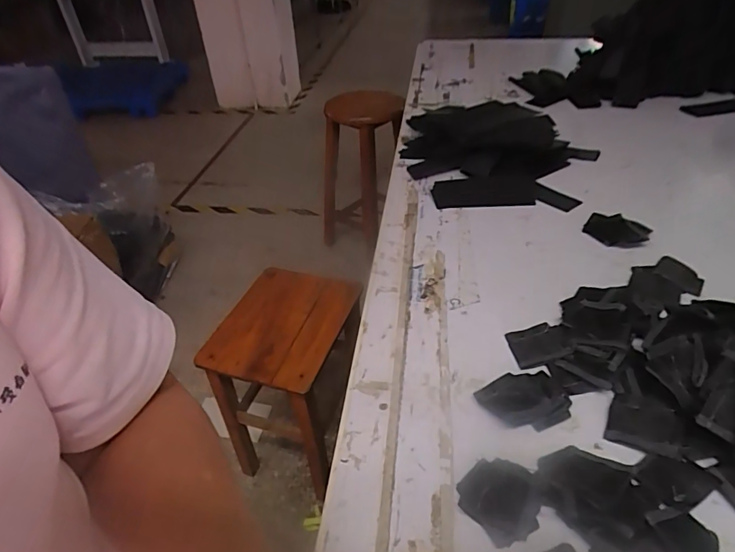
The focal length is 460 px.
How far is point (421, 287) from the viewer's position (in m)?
0.57

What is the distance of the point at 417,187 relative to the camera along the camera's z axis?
791mm

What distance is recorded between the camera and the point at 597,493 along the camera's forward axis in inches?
13.27

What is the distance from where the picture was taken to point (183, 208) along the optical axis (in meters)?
2.58

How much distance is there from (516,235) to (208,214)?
220.0cm

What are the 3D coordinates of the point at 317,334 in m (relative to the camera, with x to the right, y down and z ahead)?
(-0.101, 0.120, 0.942)

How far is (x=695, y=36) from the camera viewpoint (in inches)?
39.42

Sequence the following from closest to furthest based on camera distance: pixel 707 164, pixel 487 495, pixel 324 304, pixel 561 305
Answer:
pixel 487 495
pixel 561 305
pixel 707 164
pixel 324 304

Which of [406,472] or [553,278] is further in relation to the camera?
[553,278]

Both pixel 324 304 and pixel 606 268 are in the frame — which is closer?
pixel 606 268

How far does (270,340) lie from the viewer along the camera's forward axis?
935mm

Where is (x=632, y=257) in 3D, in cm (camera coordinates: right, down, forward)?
(33.9, -2.4, 59.1)

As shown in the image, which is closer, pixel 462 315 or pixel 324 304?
pixel 462 315

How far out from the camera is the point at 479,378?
17.83 inches

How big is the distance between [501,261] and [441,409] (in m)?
0.24

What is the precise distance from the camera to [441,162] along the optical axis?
2.665ft

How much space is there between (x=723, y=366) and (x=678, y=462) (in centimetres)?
8.5

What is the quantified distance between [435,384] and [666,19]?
103.4cm

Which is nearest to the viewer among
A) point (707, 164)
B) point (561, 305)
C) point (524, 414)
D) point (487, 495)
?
point (487, 495)

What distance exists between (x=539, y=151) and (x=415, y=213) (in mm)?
258

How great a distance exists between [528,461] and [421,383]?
0.12m

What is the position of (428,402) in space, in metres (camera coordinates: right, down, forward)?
(0.058, 0.119, 0.436)

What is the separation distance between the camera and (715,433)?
359mm
